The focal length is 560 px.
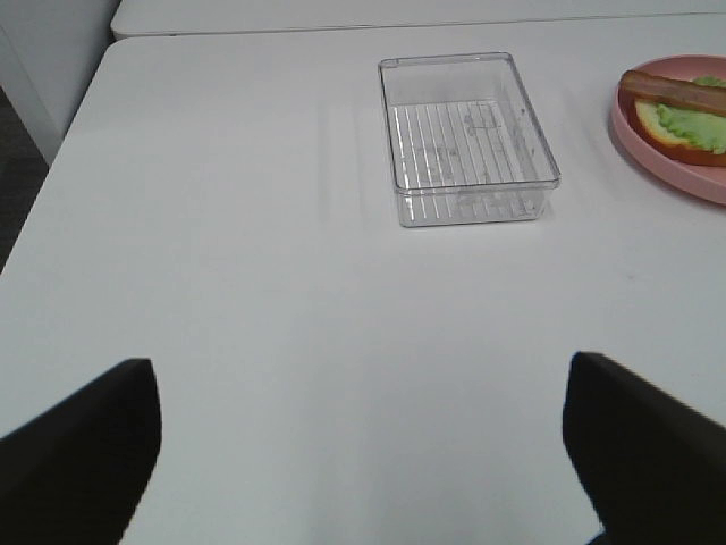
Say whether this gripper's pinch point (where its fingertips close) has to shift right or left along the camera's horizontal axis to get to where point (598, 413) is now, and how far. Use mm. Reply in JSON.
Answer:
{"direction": "right", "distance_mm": 45}

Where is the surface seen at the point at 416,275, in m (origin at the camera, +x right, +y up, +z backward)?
(0.045, -0.022, -0.446)

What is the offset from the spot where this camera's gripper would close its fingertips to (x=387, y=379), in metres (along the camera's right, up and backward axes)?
(0.018, -0.059, -0.266)

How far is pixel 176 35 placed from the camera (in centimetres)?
68.9

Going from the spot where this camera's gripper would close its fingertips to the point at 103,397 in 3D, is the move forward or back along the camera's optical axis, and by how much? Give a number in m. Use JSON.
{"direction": "back", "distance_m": 0.023}

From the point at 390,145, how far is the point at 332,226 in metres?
0.087

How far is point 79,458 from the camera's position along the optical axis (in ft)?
0.293

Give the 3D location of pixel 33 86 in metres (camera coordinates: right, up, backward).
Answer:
(-0.311, 0.153, -0.538)

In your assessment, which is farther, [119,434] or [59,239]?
[59,239]

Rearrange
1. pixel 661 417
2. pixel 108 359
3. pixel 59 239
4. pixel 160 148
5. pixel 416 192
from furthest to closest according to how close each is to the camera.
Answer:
pixel 160 148, pixel 59 239, pixel 416 192, pixel 108 359, pixel 661 417

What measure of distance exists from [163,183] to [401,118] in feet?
0.797

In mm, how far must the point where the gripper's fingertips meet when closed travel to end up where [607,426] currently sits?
48

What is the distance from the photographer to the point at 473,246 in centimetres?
46.5

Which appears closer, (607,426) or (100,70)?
(607,426)

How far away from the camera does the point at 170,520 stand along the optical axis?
33.1 cm

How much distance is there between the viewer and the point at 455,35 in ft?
2.227

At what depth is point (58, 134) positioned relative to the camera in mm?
577

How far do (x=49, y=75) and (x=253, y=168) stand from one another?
232 mm

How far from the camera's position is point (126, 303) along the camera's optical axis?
432mm

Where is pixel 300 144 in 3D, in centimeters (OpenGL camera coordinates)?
(-6.0, 10.2, -55.2)

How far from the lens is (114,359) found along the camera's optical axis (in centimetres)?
40.2

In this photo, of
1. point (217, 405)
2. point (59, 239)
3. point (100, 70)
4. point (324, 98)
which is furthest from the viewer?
point (100, 70)

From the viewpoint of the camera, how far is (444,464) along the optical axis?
1.143ft

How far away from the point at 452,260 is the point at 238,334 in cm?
17.8

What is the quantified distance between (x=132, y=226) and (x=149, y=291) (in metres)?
0.076

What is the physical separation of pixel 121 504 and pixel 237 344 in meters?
0.309
